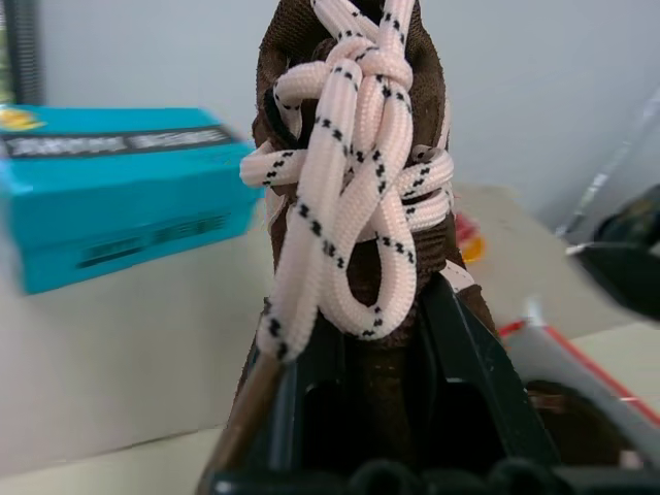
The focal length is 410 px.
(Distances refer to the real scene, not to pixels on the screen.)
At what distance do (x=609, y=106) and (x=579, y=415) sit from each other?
2.485ft

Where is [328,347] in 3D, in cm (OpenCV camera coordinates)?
(0.0, 1.4, 5.9)

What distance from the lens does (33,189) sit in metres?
0.258

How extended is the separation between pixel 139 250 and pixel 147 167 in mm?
72

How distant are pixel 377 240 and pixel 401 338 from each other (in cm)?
1.7

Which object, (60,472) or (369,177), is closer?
(369,177)

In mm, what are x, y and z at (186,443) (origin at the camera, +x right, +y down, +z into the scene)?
(-89, 121, 250)

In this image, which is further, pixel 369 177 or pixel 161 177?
pixel 161 177

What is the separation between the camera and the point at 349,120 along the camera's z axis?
0.205 ft

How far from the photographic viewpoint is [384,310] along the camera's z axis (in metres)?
0.064

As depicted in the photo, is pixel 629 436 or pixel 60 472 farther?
pixel 629 436

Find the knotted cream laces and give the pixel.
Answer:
[351, 175]

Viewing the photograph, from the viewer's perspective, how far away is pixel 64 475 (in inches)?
8.43

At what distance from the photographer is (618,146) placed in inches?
33.09

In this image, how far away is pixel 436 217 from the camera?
73mm

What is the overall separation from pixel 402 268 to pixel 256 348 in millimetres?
26

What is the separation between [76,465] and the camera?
220 mm

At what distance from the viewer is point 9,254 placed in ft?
0.974
